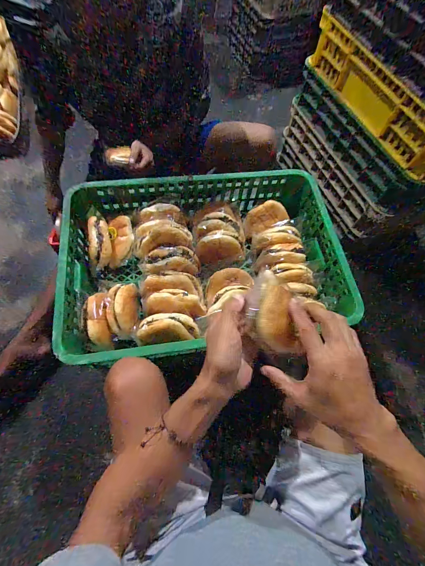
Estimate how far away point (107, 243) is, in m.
0.62
